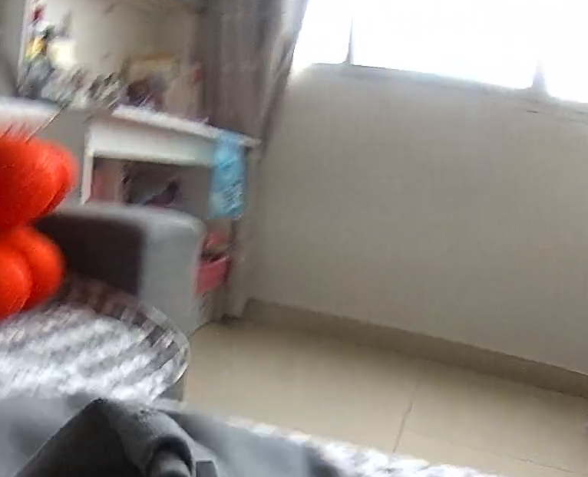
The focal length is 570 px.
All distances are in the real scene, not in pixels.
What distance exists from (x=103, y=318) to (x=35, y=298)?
109 millimetres

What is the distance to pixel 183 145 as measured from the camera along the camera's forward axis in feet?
5.702

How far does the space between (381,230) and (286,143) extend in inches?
20.16

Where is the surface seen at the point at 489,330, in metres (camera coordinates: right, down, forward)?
(0.766, 0.323, 2.106)

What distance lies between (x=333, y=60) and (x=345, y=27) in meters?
0.156

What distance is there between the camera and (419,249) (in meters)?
2.178

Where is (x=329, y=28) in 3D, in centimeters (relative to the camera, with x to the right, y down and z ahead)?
(17.6, -86.7, 225.5)

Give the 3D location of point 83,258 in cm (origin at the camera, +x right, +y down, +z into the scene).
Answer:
(-31.4, 2.5, 81.7)

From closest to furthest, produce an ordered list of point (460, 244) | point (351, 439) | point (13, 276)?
point (13, 276) < point (351, 439) < point (460, 244)

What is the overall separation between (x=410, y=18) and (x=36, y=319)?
198.7cm

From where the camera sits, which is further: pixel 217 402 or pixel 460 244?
pixel 460 244

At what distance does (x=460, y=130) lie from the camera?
6.967ft

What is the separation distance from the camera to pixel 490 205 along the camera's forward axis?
2.096 metres

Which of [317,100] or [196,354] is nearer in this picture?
[196,354]

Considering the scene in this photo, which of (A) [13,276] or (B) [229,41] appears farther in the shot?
(B) [229,41]

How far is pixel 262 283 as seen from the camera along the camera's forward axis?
235.2 centimetres

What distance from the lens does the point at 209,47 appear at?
2.219 metres

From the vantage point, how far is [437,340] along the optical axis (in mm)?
2156

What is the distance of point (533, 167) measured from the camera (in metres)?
2.048

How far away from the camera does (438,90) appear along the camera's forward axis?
2141mm

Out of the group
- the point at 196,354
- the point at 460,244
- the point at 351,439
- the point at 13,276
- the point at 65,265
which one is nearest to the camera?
the point at 13,276

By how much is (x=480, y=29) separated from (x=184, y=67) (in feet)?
3.870

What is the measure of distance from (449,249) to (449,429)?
0.806 m
